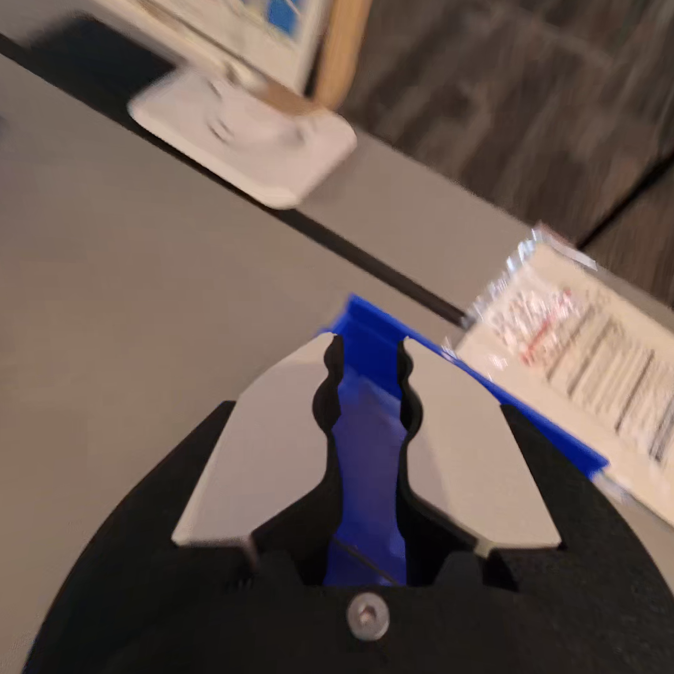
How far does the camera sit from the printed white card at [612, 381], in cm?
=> 35.2cm
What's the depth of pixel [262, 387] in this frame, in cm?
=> 9.9cm
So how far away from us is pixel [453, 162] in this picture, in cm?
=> 152.8cm
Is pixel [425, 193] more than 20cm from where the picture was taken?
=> yes
